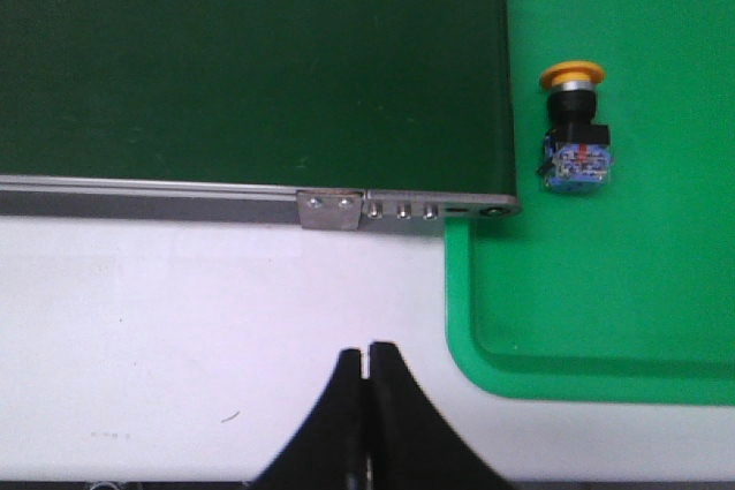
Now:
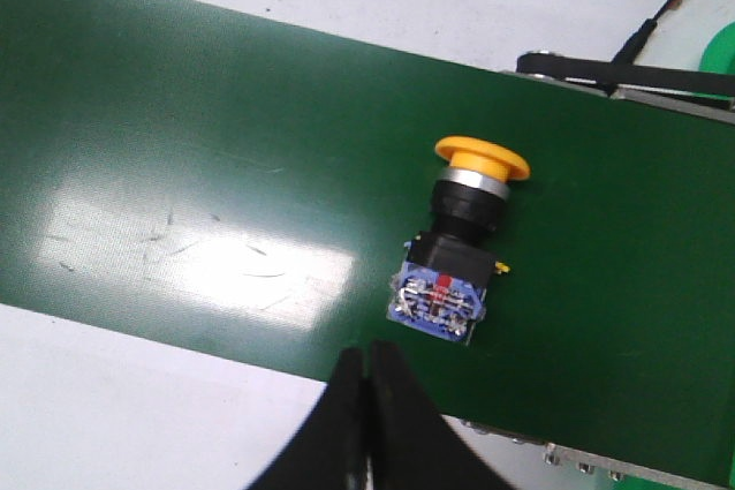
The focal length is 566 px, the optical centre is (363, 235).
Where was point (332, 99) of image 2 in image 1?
out of view
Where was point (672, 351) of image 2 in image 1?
[450, 102]
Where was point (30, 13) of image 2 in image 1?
out of view
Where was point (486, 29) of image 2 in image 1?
out of view
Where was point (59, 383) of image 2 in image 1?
out of view
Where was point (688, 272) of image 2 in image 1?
[451, 43]
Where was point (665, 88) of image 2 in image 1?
out of view
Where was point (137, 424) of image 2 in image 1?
[21, 306]
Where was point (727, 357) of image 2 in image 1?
[494, 99]
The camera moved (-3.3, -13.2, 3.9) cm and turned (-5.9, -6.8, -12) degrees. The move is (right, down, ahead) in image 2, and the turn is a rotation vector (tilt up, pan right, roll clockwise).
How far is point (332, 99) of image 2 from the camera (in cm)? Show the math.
Match in image 1: out of view, so can't triangulate
Depth ≈ 25.0 cm
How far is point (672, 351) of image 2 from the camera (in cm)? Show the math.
Match in image 1: (450, 102)
Lens distortion: small
Without the rotation = (450, 102) rotated by (5.9, 6.8, 12) degrees = (557, 64)
Shift in y = 64 - 351 = -287 px
Pixels from centre = 64 - 235 = -171 px
Depth = (focal length × move down - pixels from centre × move ahead) / shift = (566 × (-13.2) - (-171) × 3.9) / (-287) = (-7471.2 - (-666.9)) / (-287) = -6804.3 / (-287) = 23.7 cm
